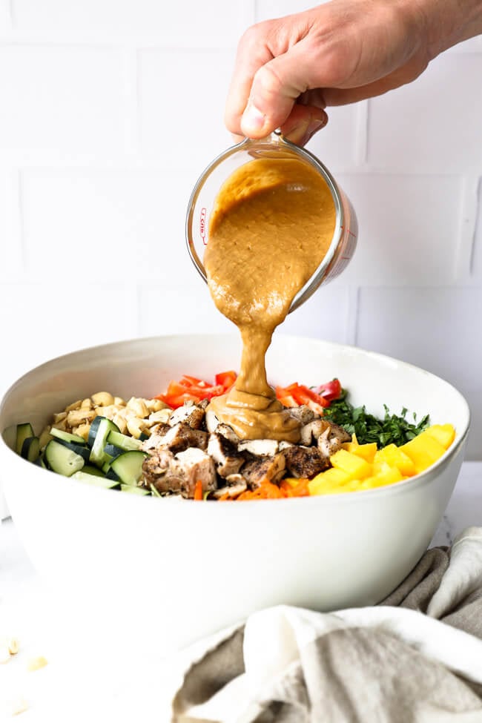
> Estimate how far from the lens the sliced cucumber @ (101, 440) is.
Its depth is about 68.6 centimetres.
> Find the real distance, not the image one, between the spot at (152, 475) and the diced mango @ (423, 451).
About 15.3 centimetres, straight-line.
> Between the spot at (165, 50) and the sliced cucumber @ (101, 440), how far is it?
That's roughly 27.4 centimetres.
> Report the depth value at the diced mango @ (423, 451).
About 65.5 centimetres.
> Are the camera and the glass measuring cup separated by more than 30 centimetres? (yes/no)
yes
